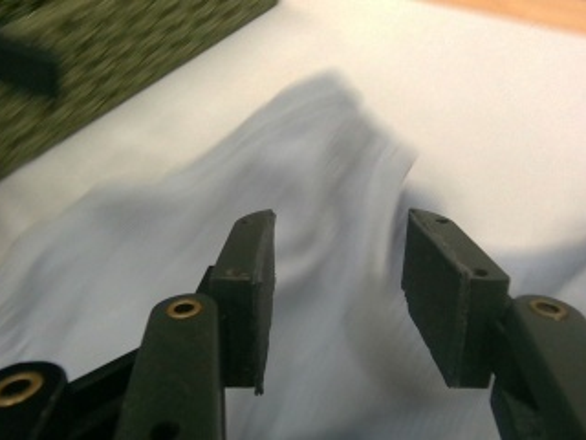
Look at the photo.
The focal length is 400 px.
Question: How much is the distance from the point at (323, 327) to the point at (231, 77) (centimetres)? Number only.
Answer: 21.8

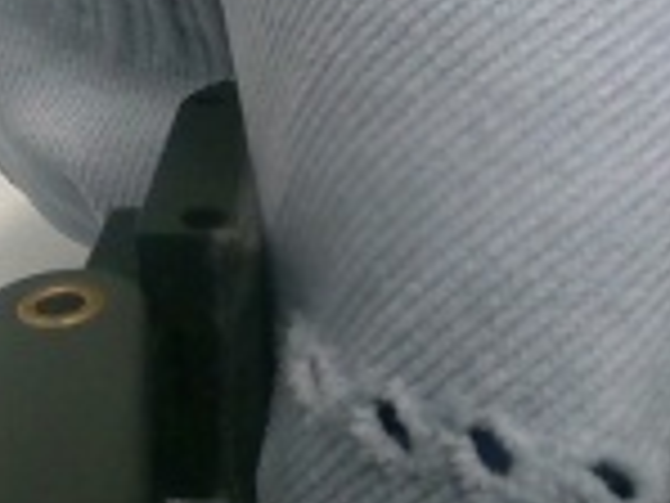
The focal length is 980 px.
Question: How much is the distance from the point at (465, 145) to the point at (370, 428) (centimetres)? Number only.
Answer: 2.2

